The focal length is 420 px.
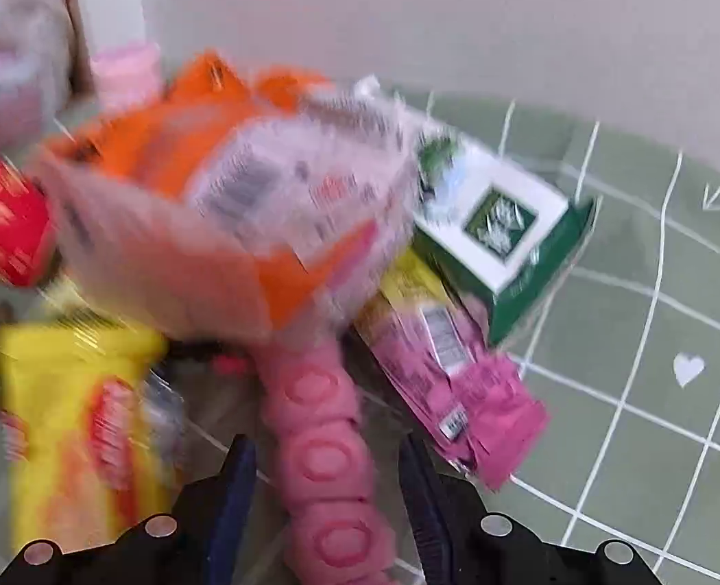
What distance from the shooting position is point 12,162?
0.813ft

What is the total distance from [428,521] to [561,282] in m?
0.142

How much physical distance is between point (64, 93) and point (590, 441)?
44.8 cm

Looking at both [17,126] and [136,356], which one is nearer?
[136,356]

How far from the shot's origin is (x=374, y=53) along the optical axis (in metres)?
0.245

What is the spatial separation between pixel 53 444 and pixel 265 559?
0.294 feet

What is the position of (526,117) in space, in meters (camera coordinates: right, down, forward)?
(0.097, -0.103, 0.219)

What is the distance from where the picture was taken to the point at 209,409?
0.162m

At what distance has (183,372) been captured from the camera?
0.559ft

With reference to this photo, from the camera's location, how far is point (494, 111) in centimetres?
22.8

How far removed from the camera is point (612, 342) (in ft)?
0.544

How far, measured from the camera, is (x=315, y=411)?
0.445 ft

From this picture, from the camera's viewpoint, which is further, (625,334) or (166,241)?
(625,334)

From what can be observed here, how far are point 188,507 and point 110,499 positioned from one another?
0.064 m

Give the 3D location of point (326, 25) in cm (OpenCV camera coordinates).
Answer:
(-1.9, -18.2, 24.6)

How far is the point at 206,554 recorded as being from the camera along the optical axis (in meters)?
0.063

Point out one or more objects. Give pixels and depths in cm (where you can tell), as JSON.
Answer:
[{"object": "green-white box", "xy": [504, 237]}, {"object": "pink wrapper", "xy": [456, 388], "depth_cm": 15.1}, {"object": "pink segmented toy", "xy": [332, 498], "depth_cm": 12.1}, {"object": "orange bag", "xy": [216, 210]}, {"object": "yellow wrapper", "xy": [79, 429], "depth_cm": 12.2}]

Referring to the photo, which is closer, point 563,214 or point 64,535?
point 64,535
